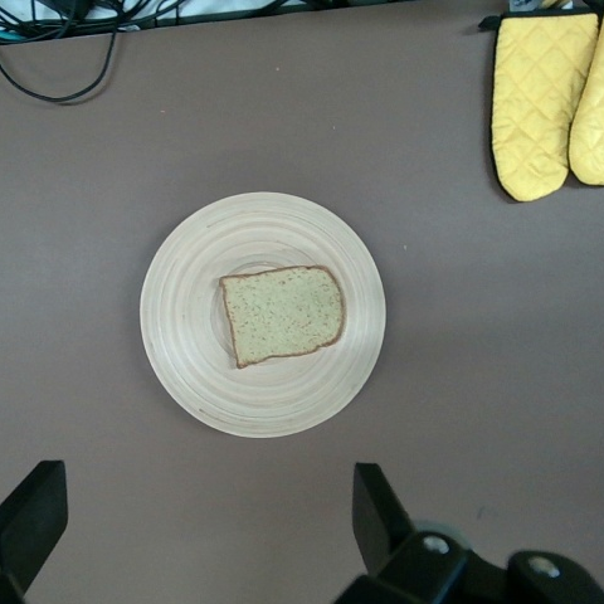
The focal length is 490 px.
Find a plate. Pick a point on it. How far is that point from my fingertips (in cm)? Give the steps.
Where the fingertips would meet: pixel (209, 491), depth ≈ 16.4 cm
Plate: pixel (246, 233), depth ≈ 60.9 cm
Forward = object depth − fingertip depth = 60.9 − 16.4 = 44.5 cm
Right of the fingertips ≈ 1.7 cm
Down from the fingertips ≈ -15.4 cm
Distance = √(forward² + right² + down²) = √(44.5² + 1.7² + (-15.4)²) = 47.1 cm
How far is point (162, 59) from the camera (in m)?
0.613
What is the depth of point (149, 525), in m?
0.650
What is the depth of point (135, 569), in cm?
65.2
